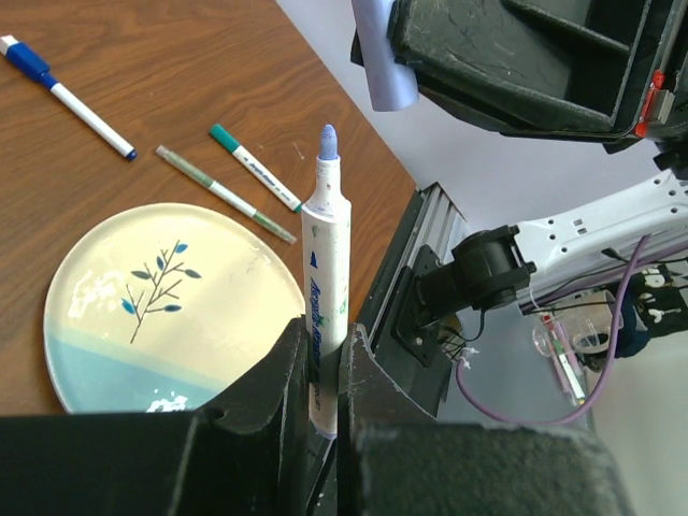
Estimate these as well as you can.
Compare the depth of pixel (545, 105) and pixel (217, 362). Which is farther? Between pixel (545, 105) and pixel (217, 362), the object deeper in the scene is pixel (217, 362).
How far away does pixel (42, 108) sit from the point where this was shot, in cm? Pixel (42, 108) sits 30.4 cm from the camera.
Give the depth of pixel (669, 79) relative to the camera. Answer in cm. The picture puts pixel (669, 79) at a depth of 13.2 cm.
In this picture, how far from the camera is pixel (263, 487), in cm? From where the picture was taken, pixel (263, 487) is about 6.2 cm away.
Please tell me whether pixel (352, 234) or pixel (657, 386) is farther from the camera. Looking at pixel (352, 234) and pixel (657, 386), the one further back is pixel (657, 386).
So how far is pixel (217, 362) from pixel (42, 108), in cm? Measured point to point, pixel (217, 362) and pixel (42, 108) are 22.7 cm apart.
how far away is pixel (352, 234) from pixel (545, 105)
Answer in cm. distance from pixel (545, 105) to pixel (352, 234) is roughly 41.1 cm
